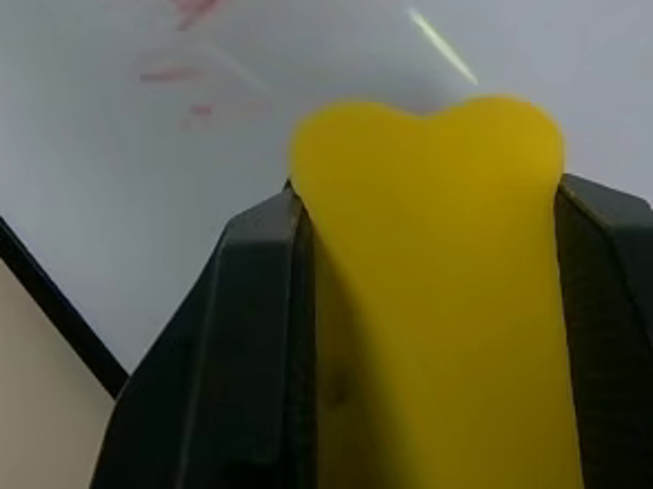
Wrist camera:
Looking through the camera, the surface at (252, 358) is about 7 centimetres away.
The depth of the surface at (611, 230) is 8 centimetres.
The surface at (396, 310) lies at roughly 9 centimetres from the camera.
